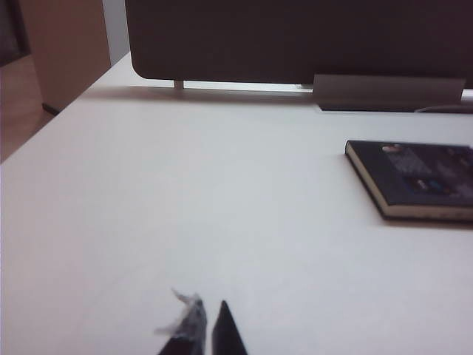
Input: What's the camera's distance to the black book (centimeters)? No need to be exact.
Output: About 42 cm.
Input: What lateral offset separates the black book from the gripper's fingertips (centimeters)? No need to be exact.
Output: 22 cm right.
